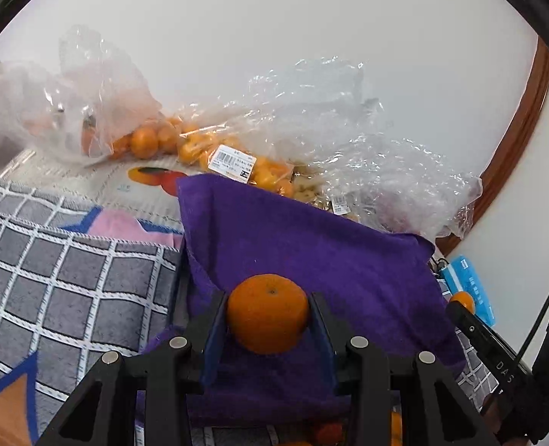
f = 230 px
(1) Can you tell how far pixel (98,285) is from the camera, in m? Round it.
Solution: I'd say 0.13m.
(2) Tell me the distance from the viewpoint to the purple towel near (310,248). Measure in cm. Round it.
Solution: The purple towel near (310,248) sits about 26cm away.
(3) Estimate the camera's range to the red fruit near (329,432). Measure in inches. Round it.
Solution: It's about 4in away.
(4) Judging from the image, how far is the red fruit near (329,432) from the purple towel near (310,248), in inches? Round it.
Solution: Around 7in.
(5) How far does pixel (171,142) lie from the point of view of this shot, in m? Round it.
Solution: Approximately 0.28m.
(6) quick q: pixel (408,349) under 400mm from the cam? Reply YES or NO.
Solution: YES
